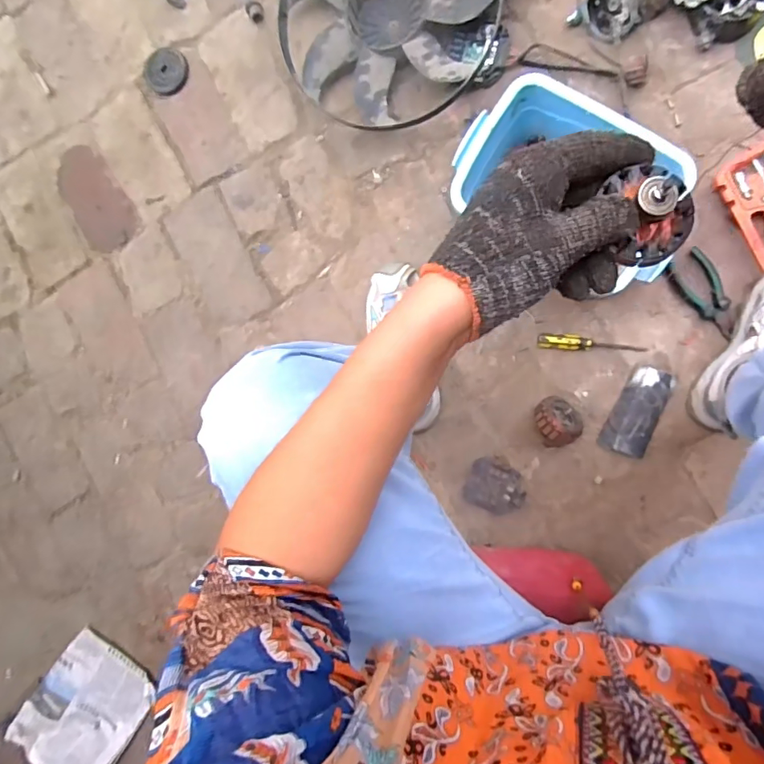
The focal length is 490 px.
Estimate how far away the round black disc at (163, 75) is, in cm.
86.1
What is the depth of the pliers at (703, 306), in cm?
73.9
